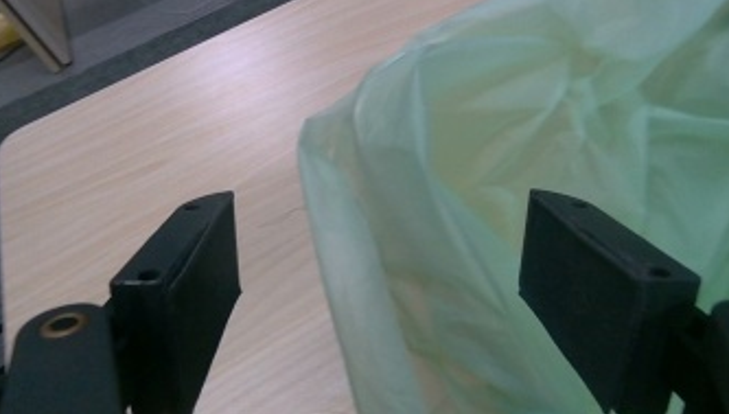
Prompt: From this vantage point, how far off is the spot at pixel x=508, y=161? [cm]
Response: 16.5

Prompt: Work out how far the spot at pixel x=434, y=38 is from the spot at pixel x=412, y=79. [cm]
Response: 2.1

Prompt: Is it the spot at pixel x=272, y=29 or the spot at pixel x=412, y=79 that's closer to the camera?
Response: spot at pixel x=412, y=79

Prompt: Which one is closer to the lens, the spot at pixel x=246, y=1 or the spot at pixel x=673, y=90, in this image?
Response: spot at pixel x=673, y=90

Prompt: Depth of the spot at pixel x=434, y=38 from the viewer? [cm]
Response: 15.2

